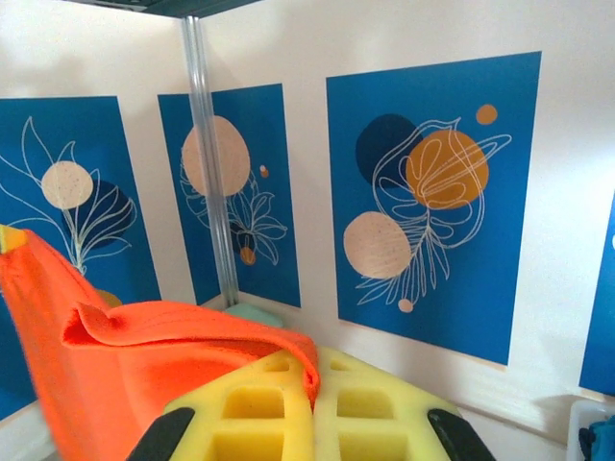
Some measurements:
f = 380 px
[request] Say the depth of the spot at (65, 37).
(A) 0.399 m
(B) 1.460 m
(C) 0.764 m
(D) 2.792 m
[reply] C
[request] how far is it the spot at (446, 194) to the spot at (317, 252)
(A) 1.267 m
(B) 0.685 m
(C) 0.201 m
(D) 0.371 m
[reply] D
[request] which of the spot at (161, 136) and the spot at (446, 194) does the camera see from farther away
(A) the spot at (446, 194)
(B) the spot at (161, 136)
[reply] B
